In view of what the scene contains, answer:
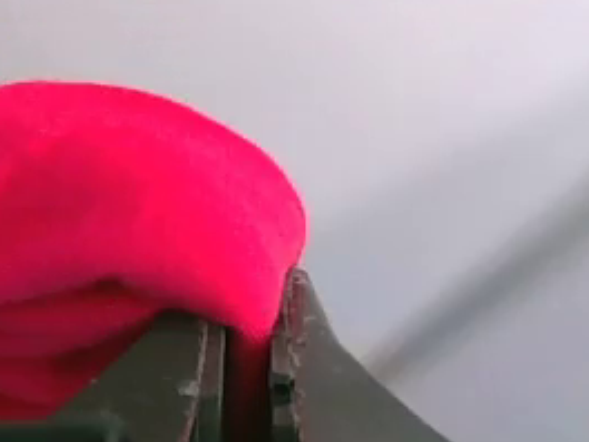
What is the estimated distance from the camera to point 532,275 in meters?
1.08

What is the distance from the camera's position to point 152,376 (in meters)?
0.09

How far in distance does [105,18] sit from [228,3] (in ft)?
0.28

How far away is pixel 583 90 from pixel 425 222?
21.1 cm

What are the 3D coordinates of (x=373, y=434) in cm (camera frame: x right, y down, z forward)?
(0.7, 1.9, 8.0)

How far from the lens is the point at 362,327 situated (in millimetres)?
1090

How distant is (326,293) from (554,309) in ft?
0.93

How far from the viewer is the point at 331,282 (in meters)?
0.97

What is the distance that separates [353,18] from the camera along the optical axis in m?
0.65

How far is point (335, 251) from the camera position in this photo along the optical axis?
0.92 metres

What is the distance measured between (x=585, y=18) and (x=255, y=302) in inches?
27.48

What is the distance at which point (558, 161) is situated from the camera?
91.4 centimetres

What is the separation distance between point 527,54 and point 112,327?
0.69 m

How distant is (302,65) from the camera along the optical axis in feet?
2.21

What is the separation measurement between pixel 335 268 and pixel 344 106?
26.4 centimetres

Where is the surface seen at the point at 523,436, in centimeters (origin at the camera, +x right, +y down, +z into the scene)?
(27.0, 25.4, 105.5)

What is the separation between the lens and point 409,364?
45.79 inches

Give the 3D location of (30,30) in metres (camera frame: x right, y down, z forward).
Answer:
(-0.176, -0.127, 0.565)
